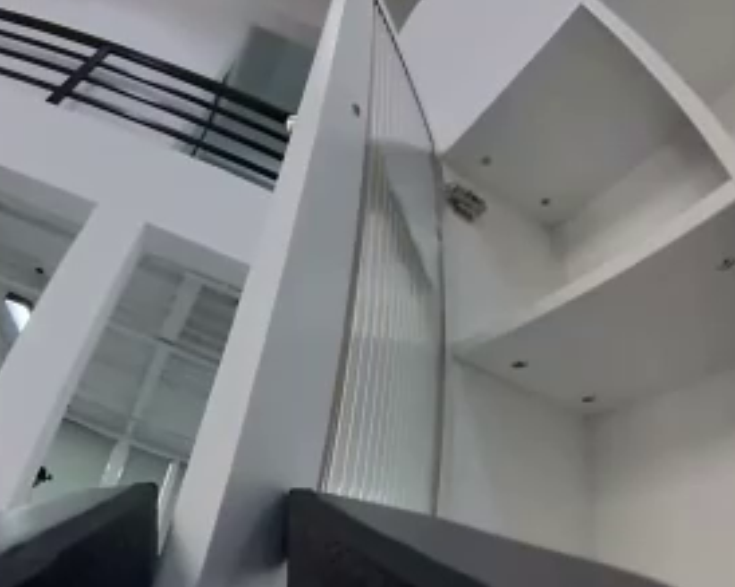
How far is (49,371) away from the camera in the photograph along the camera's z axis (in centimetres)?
98.4

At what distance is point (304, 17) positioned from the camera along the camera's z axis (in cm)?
310.9

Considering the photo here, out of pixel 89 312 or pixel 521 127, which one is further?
pixel 89 312

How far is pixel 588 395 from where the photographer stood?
0.46m

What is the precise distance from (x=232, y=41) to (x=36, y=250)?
7.828 ft

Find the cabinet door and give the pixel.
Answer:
(293, 280)

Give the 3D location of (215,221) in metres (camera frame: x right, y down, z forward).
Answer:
(-0.623, -0.311, 1.606)

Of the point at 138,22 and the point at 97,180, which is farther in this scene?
the point at 138,22

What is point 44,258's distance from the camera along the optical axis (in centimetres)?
205.4

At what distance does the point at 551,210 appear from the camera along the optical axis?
663 mm

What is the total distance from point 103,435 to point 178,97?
580.7cm

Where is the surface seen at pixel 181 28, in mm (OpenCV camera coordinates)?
(-1400, -2264, 2768)

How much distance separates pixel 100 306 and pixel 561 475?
4.414 feet

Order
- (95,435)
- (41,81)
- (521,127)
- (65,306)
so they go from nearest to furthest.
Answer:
(521,127), (65,306), (41,81), (95,435)

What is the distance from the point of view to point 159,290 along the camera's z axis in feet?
7.25

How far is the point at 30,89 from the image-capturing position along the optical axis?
1571 millimetres

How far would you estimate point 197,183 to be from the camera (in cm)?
164.1

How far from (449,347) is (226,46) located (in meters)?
3.51
